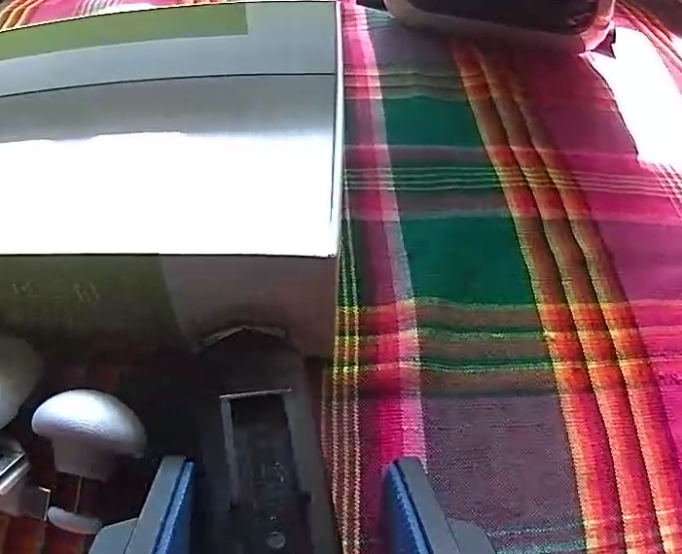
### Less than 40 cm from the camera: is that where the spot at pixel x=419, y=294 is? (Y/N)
Y

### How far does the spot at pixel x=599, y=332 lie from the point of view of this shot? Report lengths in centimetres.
about 15.8 cm

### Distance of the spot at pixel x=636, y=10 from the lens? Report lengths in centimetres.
about 35.0 cm

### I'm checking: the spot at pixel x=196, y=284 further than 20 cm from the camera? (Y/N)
N

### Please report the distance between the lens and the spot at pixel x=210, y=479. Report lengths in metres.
about 0.105 m

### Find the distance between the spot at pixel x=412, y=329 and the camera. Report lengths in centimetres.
about 15.6 cm

